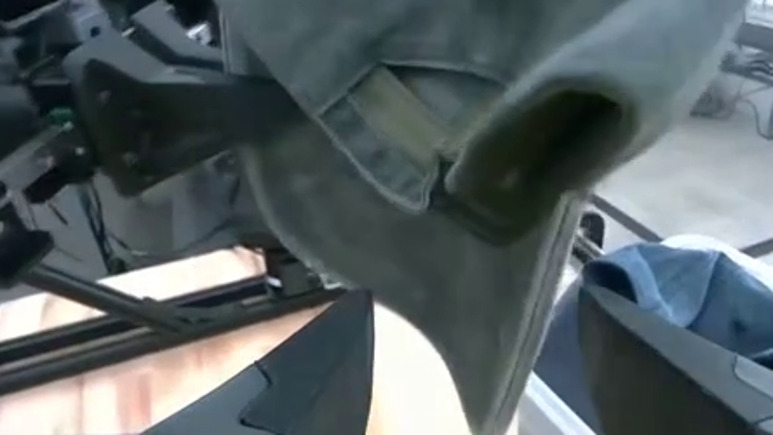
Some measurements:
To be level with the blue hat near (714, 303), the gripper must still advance 0.328 m.
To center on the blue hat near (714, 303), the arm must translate right.
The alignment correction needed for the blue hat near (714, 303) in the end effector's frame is 0.226 m to the right and 0.174 m down.
